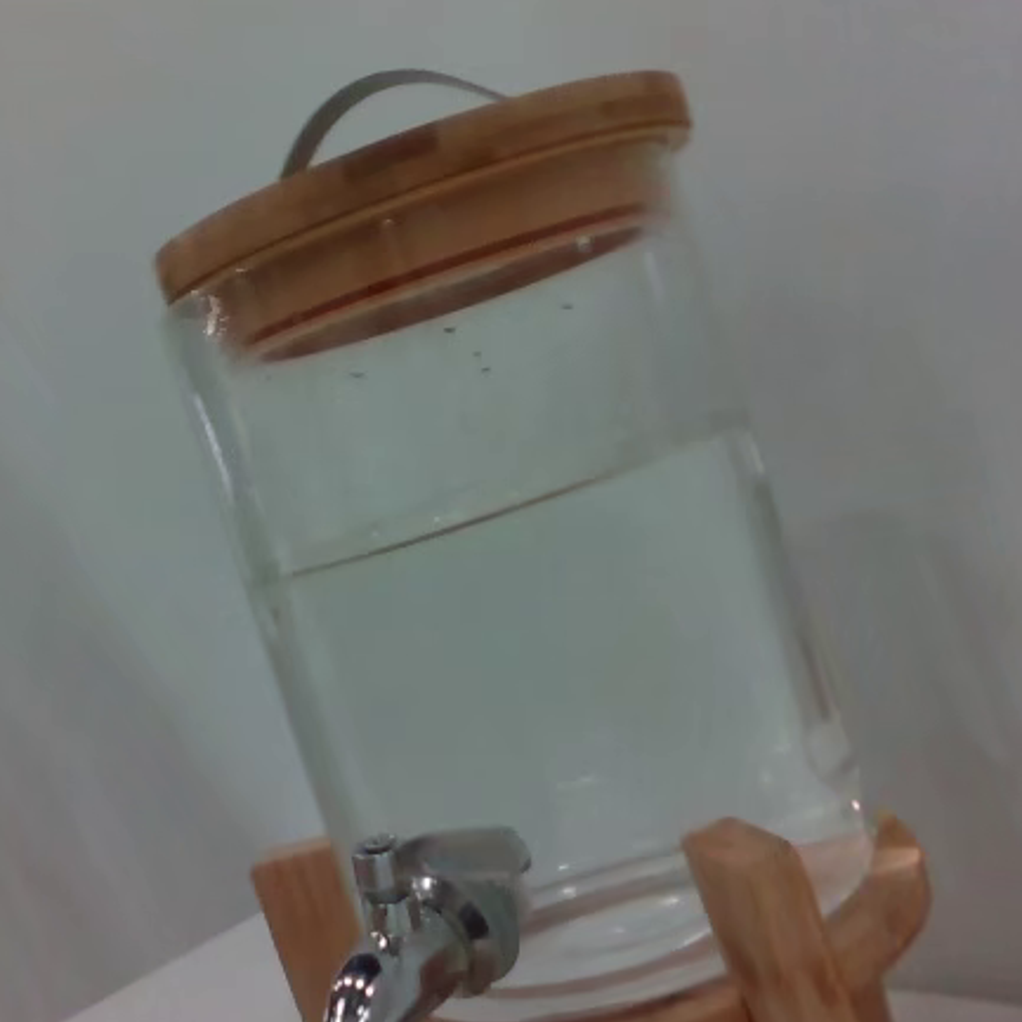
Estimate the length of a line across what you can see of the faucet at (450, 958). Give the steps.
Real span ≈ 3.7 cm
Opposite edges: (362, 947), (512, 967)
Apparent span = √((512 − 362)² + (967 − 947)²) = 151 px
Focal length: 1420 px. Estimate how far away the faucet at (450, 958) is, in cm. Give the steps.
Depth = focal length × real span / apparent span = 1420 × 3.7 / 151 = 34.8 cm
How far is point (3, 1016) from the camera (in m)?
1.220
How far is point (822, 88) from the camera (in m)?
0.461
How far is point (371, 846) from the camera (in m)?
0.361
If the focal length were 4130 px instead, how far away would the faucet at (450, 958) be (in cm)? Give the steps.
Depth = focal length × real span / apparent span = 4130 × 3.7 / 151 = 101.2 cm
